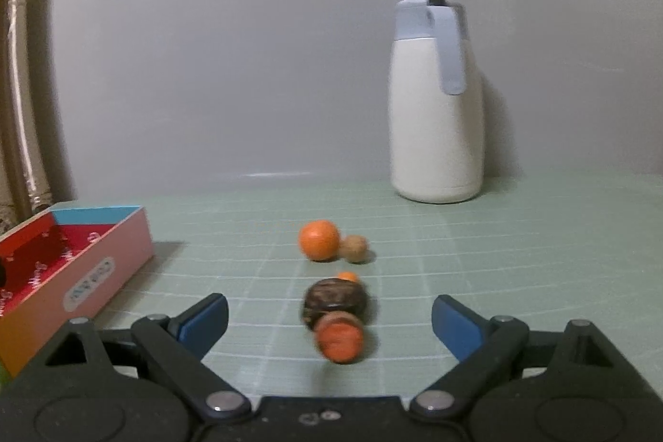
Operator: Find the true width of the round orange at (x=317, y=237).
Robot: The real width of the round orange at (x=317, y=237) is roughly 3.9 cm.
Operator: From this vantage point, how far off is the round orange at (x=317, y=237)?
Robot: The camera's distance to the round orange at (x=317, y=237) comes out to 33.0 cm.
